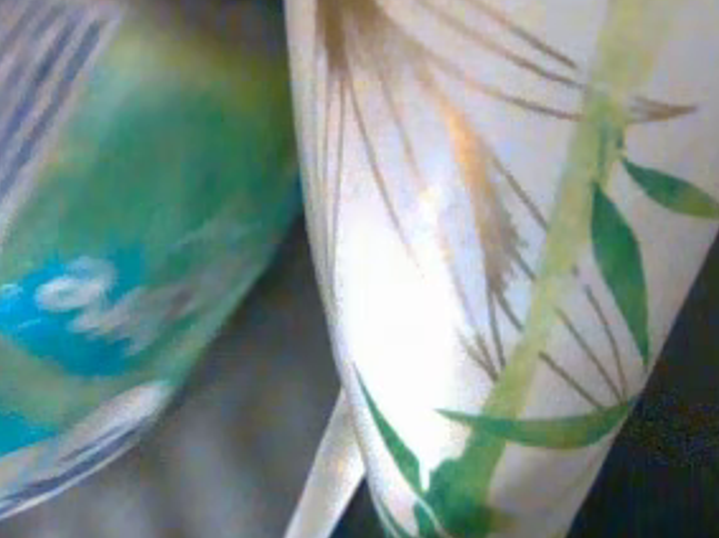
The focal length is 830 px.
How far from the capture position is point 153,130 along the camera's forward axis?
9.3 cm

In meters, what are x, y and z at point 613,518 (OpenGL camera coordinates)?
(0.038, -0.037, -0.120)

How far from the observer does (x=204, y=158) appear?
0.100 meters

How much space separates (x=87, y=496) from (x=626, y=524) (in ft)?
0.291

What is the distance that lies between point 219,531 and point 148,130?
0.249 ft

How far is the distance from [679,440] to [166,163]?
0.079 m

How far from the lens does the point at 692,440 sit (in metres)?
0.115

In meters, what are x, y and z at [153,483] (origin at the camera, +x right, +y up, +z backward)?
(-0.033, -0.035, -0.143)

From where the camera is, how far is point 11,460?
10.6 centimetres

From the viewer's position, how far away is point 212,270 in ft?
0.371

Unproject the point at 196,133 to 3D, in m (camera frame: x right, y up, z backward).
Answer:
(-0.018, 0.016, -0.097)

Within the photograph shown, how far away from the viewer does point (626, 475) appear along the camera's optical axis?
119mm

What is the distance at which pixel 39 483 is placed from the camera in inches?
4.46

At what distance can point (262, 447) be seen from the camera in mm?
136

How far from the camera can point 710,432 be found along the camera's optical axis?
4.47 inches
